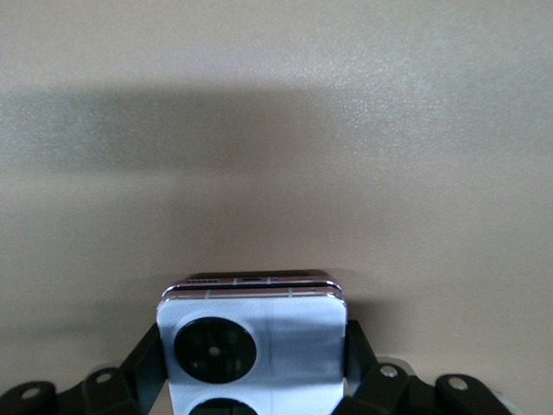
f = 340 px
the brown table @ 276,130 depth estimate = 13 centimeters
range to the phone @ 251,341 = 13 centimeters
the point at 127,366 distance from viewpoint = 12 centimeters
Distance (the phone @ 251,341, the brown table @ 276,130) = 8 centimeters
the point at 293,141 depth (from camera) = 13 centimeters
